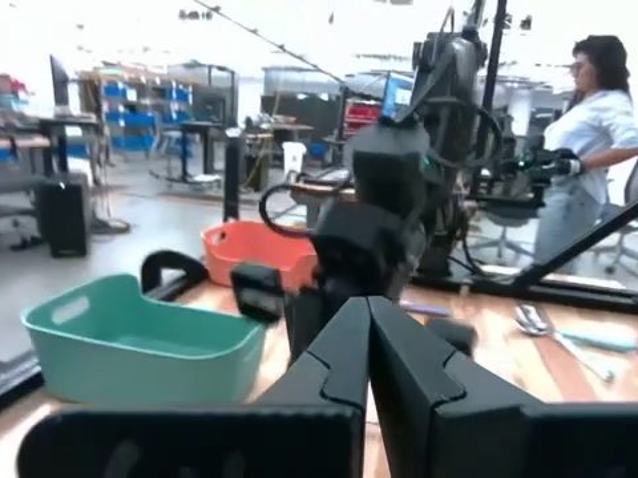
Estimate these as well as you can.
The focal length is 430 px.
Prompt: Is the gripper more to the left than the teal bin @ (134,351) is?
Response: No

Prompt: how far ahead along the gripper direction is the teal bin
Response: 197 mm

